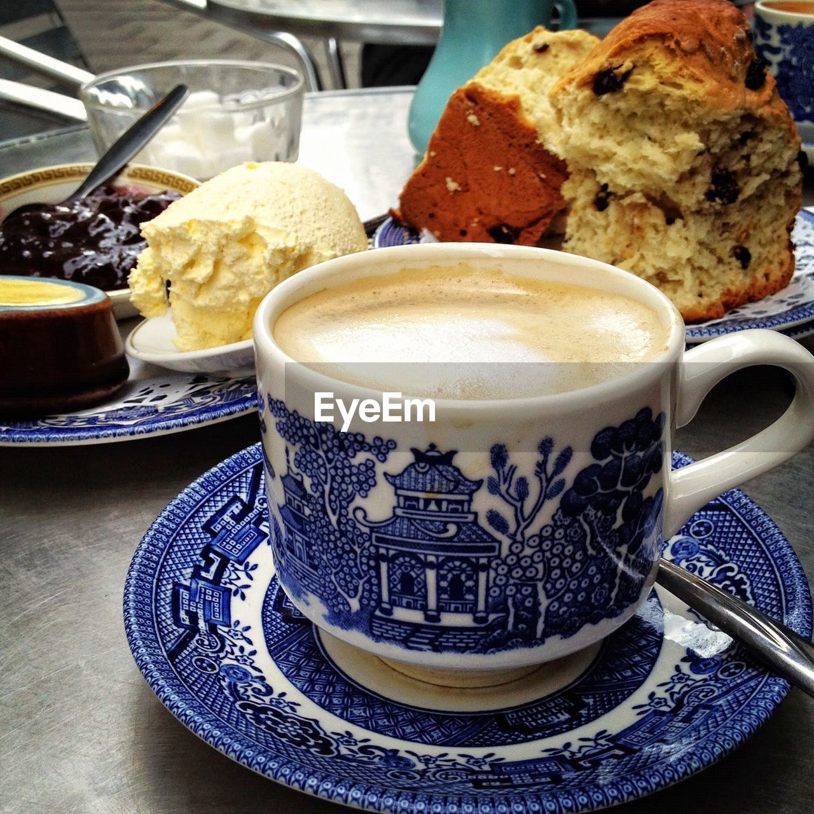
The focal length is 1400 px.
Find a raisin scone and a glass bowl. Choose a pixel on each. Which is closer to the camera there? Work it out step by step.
Raisin scone: pixel (497, 149), depth ~ 47.8 cm
Glass bowl: pixel (208, 113), depth ~ 53.4 cm
Compare the depths: 47.8 < 53.4
Closer: raisin scone
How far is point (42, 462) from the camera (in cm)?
37.9
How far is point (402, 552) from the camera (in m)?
0.270
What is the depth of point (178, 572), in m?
0.309
